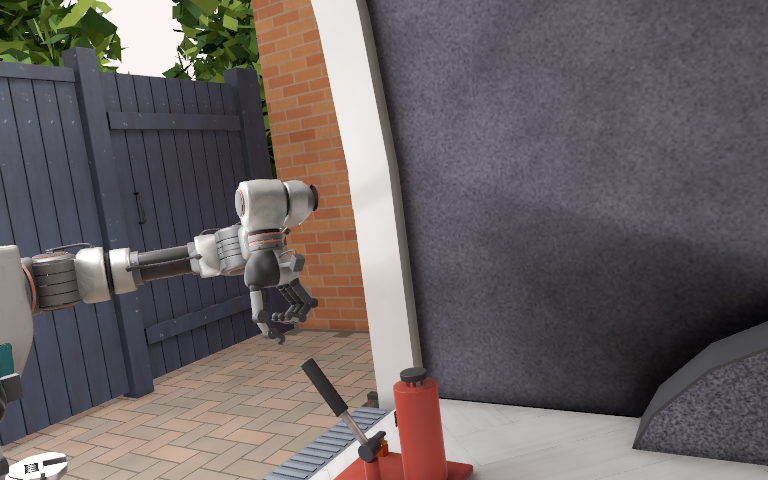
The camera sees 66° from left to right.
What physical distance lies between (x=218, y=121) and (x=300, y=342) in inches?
58.44

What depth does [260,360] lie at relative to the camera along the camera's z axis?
11.381 feet

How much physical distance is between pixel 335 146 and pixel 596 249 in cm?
283.7

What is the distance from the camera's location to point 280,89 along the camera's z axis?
3880 millimetres

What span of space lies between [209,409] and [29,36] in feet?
15.555

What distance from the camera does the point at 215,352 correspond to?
357.0 centimetres

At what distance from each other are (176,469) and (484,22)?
1.942 metres

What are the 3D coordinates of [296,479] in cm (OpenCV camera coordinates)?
(-14.8, 40.5, 99.1)

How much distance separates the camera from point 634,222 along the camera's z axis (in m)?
1.008

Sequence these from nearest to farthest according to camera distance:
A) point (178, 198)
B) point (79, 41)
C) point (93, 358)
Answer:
point (93, 358) → point (178, 198) → point (79, 41)

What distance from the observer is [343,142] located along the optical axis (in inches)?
48.34

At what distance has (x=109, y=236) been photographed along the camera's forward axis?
2.966 meters

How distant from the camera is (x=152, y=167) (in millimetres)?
3253

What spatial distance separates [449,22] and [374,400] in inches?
71.18

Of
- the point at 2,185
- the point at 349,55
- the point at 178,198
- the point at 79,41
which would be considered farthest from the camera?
the point at 79,41

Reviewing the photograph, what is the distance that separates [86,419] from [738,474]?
9.356ft

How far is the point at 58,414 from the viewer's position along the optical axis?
2.741m

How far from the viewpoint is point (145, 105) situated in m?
3.236

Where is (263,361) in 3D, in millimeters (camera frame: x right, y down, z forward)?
(-707, 713, 3441)

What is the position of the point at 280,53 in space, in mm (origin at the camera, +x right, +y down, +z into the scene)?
(-677, -1219, 3834)

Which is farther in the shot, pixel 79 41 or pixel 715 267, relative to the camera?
pixel 79 41

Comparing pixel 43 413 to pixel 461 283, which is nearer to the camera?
pixel 461 283
